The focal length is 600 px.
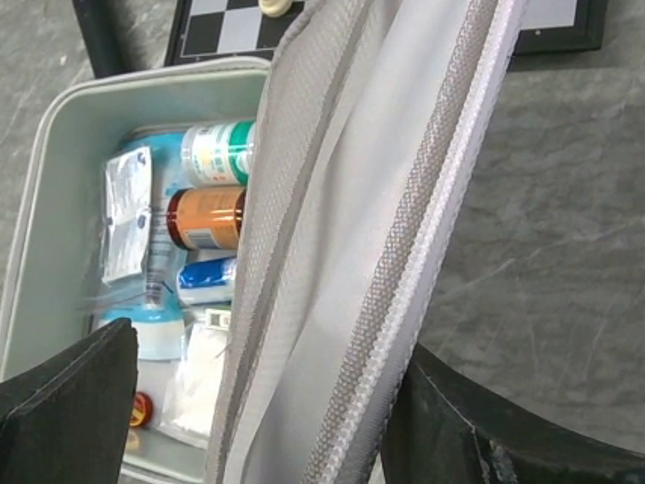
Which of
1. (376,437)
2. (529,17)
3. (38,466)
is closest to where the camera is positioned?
(38,466)

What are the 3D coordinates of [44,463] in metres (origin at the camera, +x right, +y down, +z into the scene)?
(-0.042, 0.034, 0.085)

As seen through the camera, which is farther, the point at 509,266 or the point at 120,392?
the point at 509,266

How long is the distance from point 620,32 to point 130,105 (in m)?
0.323

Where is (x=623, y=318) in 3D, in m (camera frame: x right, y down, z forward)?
(0.159, 0.041, 0.326)

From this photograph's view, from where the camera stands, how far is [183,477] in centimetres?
36.4

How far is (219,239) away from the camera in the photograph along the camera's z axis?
393 millimetres

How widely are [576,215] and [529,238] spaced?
0.090 ft

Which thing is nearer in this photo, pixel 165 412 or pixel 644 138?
pixel 644 138

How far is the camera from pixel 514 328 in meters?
0.347

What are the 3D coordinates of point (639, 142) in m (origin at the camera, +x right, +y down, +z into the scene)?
(0.174, -0.054, 0.341)

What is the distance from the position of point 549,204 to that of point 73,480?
31.5 cm

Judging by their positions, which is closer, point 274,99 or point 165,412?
point 274,99

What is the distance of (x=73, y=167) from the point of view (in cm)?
45.4

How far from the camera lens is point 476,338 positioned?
35.4cm

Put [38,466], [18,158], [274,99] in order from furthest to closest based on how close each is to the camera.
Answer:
1. [18,158]
2. [274,99]
3. [38,466]

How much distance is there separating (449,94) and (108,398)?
9.2 centimetres

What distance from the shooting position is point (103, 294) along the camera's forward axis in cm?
45.1

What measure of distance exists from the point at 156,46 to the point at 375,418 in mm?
481

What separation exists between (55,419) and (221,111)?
0.351 m

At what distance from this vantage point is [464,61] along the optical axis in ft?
0.392

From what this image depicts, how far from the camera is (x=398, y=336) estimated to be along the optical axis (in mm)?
113

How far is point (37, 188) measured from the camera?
1.397 feet
